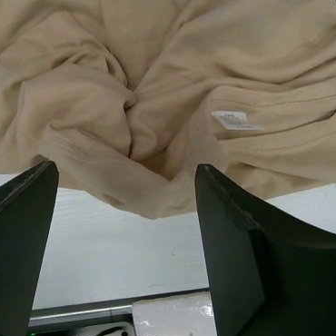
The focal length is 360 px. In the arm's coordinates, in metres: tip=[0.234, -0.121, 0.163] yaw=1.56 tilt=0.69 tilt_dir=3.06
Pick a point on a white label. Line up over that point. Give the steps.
White label: pixel (231, 119)
Where the gripper would land: (120, 130)
Error right in the image ≈ 0.084 m
Error up in the image ≈ 0.001 m
Image right, in the arm's axes = (cos(yaw), sin(yaw)) = (cos(1.56), sin(1.56)) = (0.011, 1.000)
Image up, in the arm's axes = (-sin(yaw), cos(yaw)) = (-1.000, 0.011)
Move = error right × image right + error up × image up = 0.084 × (0.011, 1.000) + 0.001 × (-1.000, 0.011) = (0.000, 0.084) m
Target = tip + move = (0.234, -0.121) + (0.000, 0.084) = (0.234, -0.037) m
Distance to move = √(0.000² + 0.084²) = 0.084 m
Lined up before the move (within 0.02 m)? 0.084 ≥ 0.02, so no
